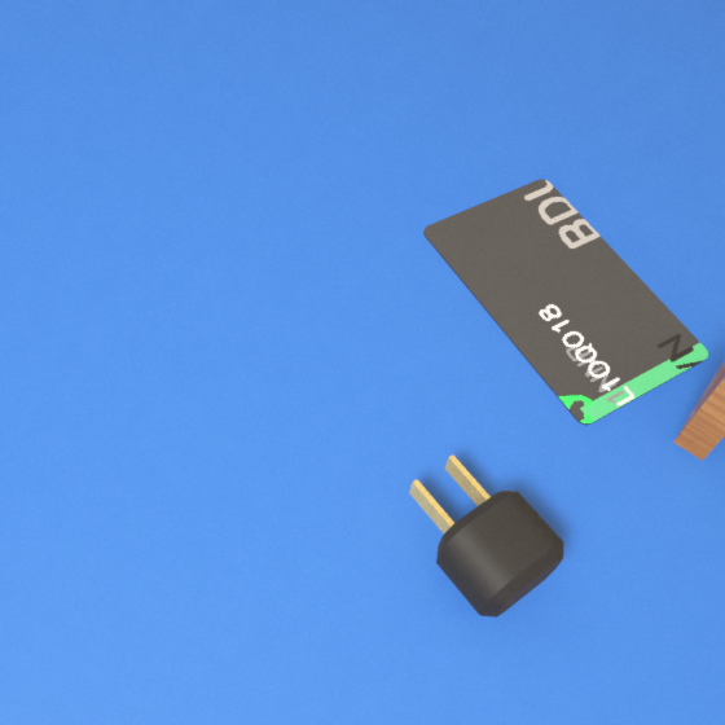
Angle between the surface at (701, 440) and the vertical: 0 deg
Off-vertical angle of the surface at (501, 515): 90 deg
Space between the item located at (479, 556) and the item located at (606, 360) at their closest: 1.6 in
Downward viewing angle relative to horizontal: 56 deg
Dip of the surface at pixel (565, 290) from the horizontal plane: 0 deg
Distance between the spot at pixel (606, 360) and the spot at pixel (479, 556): 3.6 in
